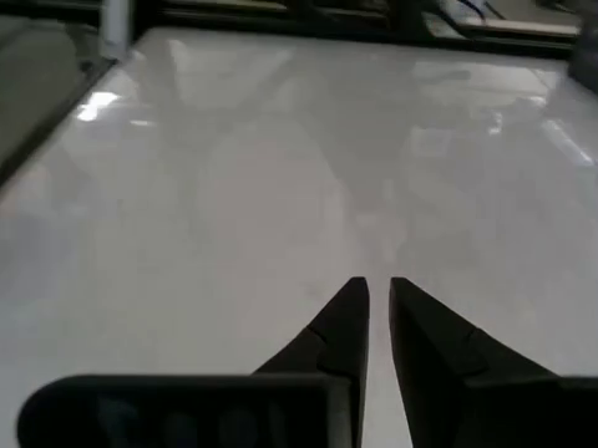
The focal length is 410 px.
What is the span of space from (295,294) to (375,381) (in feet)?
0.23

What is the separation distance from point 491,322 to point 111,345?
0.714 ft

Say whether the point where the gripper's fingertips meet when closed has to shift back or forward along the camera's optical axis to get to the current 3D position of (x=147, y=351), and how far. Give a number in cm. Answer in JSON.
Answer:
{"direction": "forward", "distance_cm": 11.8}

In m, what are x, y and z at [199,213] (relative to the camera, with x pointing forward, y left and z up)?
(0.307, 0.072, 0.008)

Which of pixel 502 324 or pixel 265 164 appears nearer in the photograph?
pixel 502 324

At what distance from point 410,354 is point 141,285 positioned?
8.31 inches

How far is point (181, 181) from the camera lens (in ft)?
1.10

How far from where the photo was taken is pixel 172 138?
1.252 feet

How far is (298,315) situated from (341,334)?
173mm

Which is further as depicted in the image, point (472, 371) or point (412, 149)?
point (412, 149)

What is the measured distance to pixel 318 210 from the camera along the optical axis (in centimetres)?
31.0

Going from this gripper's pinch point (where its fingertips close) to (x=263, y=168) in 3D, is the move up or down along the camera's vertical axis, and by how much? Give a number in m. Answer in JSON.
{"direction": "up", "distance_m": 0.066}

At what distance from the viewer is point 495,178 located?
0.34 metres

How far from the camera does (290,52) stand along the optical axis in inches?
21.39

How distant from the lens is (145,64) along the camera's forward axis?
1.644ft

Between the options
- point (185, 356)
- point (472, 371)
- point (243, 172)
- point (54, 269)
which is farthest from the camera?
point (243, 172)

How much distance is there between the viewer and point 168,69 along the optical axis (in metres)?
0.49

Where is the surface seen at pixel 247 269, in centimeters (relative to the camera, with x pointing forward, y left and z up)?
(26.8, 3.2, -3.0)

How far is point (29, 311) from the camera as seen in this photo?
0.24 meters

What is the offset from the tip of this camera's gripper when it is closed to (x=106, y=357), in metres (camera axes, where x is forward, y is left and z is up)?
(0.115, 0.123, -0.051)

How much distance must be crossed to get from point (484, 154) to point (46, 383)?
1.220 ft

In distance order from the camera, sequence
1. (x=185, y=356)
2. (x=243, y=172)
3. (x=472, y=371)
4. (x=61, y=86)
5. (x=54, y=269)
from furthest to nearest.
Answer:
(x=61, y=86) → (x=243, y=172) → (x=54, y=269) → (x=185, y=356) → (x=472, y=371)

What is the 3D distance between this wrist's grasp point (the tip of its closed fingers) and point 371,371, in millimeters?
125

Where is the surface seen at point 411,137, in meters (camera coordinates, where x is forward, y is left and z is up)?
(0.392, -0.113, 0.086)

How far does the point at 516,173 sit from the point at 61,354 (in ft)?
1.20

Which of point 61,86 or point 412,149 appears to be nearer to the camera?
point 412,149

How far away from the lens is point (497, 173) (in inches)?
13.78
